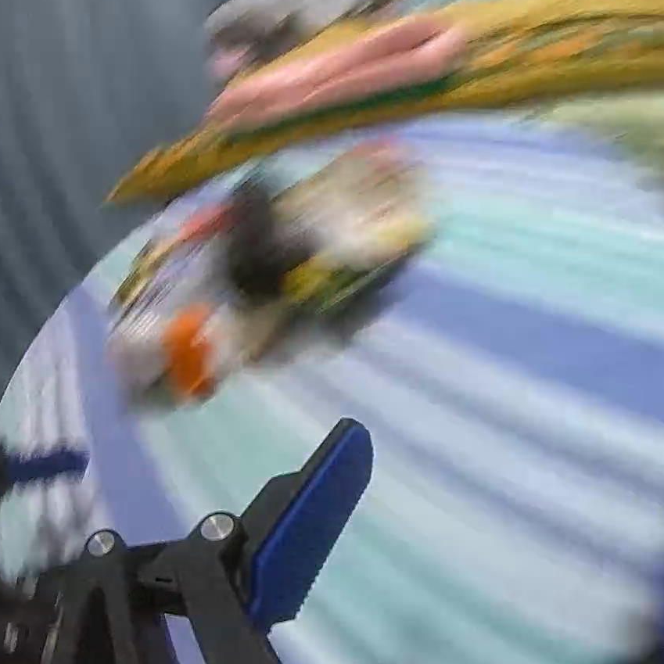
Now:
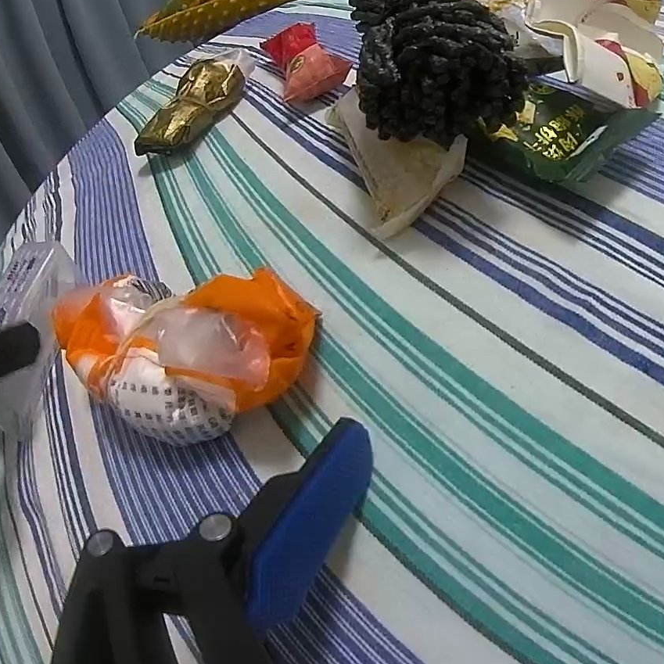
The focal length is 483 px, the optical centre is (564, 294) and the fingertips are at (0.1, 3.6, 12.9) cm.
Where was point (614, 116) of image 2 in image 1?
[369, 271]
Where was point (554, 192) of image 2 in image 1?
[331, 330]
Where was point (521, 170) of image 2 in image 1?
[317, 318]
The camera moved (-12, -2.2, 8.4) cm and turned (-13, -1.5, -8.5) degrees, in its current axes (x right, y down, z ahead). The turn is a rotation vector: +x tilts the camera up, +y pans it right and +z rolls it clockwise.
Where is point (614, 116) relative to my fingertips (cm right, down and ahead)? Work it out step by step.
In image 1: (369, 271)
Lens distortion: too large to triangulate
Depth by eye ≈ 17.2 cm
Right of the camera ≈ 1.9 cm
Down from the camera ≈ -6.7 cm
Offset = (right, down, depth) − fingertips = (1.9, -6.7, 17.2) − (0.1, 3.6, 12.9) = (1.8, -10.3, 4.3) cm
Between the fingers? no
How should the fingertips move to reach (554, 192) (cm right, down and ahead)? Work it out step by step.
In image 1: (331, 330)
Lens distortion: too large to triangulate
Depth by eye ≈ 17.1 cm
Right of the camera = (x − centre x) × depth / focal length = (554 − 564) × 17.1 / 483 = -0.4 cm
Down from the camera = (y − centre y) × depth / focal length = (192 − 294) × 17.1 / 483 = -3.6 cm
Offset = (right, down, depth) − fingertips = (-0.4, -3.6, 17.1) − (0.1, 3.6, 12.9) = (-0.5, -7.2, 4.2) cm
Between the fingers? no
